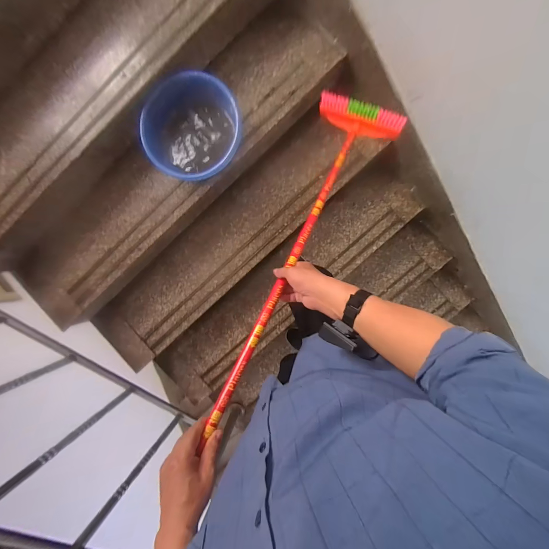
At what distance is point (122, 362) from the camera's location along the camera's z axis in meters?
1.089

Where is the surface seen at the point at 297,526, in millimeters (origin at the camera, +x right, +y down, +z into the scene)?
(17, 191, 198)

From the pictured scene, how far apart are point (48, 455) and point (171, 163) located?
892 millimetres

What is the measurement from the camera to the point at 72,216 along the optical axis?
887mm

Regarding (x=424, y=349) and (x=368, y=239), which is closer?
(x=424, y=349)

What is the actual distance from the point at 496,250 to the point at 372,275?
18.82 inches

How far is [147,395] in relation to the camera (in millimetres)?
987

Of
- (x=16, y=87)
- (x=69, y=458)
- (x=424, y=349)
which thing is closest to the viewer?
(x=424, y=349)

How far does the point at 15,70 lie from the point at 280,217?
0.887 meters

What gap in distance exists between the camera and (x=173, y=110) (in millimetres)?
842

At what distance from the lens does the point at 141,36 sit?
744 mm

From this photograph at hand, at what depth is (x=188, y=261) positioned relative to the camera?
3.525 feet

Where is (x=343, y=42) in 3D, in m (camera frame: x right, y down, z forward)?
(0.217, -0.731, 0.820)

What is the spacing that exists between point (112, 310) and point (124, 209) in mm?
436

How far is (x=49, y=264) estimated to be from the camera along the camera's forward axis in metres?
0.917

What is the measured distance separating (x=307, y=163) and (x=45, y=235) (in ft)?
3.155

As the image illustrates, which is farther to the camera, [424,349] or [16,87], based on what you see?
[16,87]

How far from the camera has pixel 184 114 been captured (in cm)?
85.4

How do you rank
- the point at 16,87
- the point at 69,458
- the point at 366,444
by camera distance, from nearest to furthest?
the point at 366,444 < the point at 69,458 < the point at 16,87

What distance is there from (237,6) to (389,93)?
524mm

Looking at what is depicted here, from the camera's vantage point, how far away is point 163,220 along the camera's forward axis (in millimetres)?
935

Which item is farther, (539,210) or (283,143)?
(283,143)

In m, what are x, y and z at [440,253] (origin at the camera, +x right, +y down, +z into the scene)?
(0.793, -0.099, 1.248)
